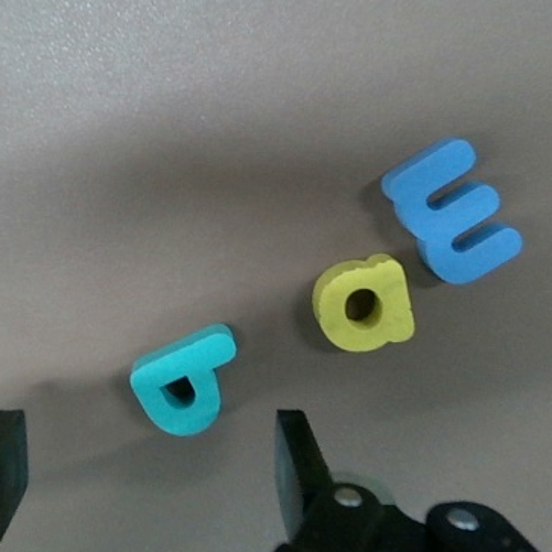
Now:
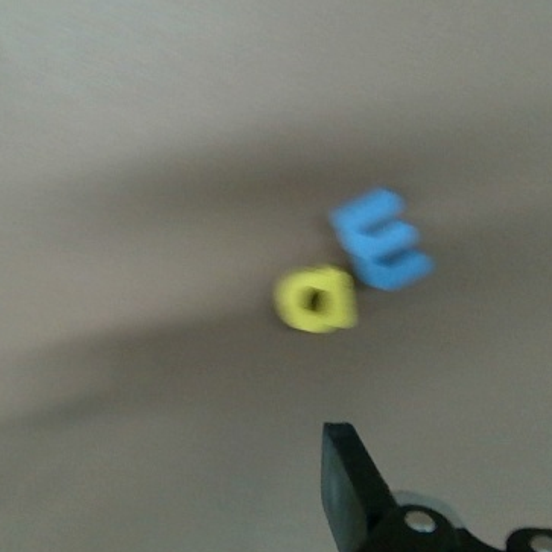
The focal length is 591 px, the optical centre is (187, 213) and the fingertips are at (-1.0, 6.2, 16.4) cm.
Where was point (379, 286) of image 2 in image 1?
[449, 279]
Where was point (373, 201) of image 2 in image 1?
[441, 156]
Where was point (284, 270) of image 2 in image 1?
[317, 265]
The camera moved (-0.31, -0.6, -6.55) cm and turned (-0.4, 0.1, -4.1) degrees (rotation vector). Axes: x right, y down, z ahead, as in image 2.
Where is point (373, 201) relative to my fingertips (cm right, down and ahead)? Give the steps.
Match in image 1: (441, 156)
Lens distortion: small
With the camera's turn undone = (441, 156) rotated by (0.4, -0.1, 4.1) degrees = (444, 170)
Shift in x = 444 - 373 = 71 px
Pixels from centre = 444 - 187 = 257 px
Depth = (focal length * move right - pixels from centre * move ahead) / shift = (591 * (-0.31) - 257 * (-6.55)) / 71 = (-183.21 - (-1683.35)) / 71 = 1500.14 / 71 = 21.1 cm
Right of the camera = (x - centre x) * depth / focal length = (373 - 187) * 21.1 / 591 = 6.6 cm
Down from the camera = (y - centre y) * depth / focal length = (201 - 213) * 21.1 / 591 = -0.4 cm
From the fingertips = (right, down, depth) - fingertips = (6.6, -0.4, 21.1) - (-1.0, 6.2, 16.4) = (7.6, -6.6, 4.7) cm
Would the fingertips close on that exact spot? no
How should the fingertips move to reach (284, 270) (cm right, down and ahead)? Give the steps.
Match in image 1: (317, 265)
Lens distortion: small
With the camera's turn undone = (317, 265) rotated by (0.4, -0.1, 4.1) degrees = (312, 270)
Shift in x = 312 - 284 = 28 px
Pixels from centre = 312 - 187 = 125 px
Depth = (focal length * move right - pixels from centre * move ahead) / shift = (591 * (-0.31) - 125 * (-6.55)) / 28 = (-183.21 - (-818.75)) / 28 = 635.54 / 28 = 22.7 cm
Right of the camera = (x - centre x) * depth / focal length = (284 - 187) * 22.7 / 591 = 3.7 cm
Down from the camera = (y - centre y) * depth / focal length = (270 - 213) * 22.7 / 591 = 2.2 cm
From the fingertips = (right, down, depth) - fingertips = (3.7, 2.2, 22.7) - (-1.0, 6.2, 16.4) = (4.7, -4.0, 6.3) cm
Would the fingertips close on that exact spot? no
